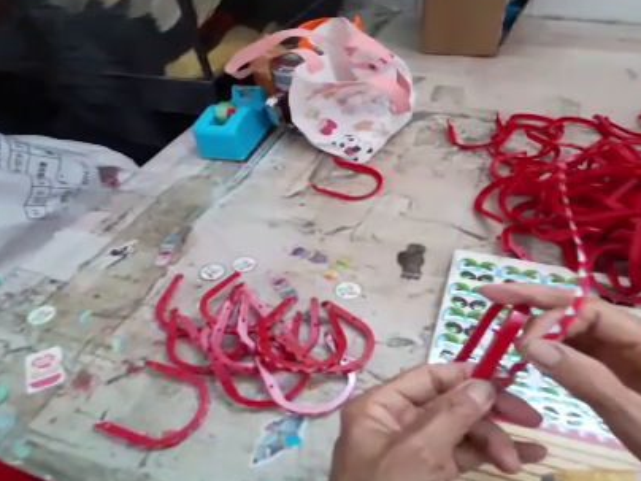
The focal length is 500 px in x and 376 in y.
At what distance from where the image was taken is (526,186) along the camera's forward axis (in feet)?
1.813

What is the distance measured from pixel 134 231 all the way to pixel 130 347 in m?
0.190

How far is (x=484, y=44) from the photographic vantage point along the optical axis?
840 millimetres

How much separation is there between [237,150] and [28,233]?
0.466 meters

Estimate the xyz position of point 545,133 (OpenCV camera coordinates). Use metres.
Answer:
(0.316, -0.201, 0.670)

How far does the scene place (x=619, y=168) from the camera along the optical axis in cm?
47.8

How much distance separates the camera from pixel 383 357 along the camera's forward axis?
0.459 metres

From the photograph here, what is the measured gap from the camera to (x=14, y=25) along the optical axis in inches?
41.86

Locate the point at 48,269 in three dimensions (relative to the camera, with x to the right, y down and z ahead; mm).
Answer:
(-299, 39, 571)

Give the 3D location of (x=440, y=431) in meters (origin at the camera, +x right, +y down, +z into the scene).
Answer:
(0.053, 0.109, 0.233)

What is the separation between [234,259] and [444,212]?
0.252m

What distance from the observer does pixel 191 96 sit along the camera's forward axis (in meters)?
0.973

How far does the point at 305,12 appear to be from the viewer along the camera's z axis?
0.936 meters

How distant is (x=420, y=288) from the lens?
51.0 cm

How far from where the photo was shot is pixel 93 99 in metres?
0.999

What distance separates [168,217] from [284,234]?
15.1 cm
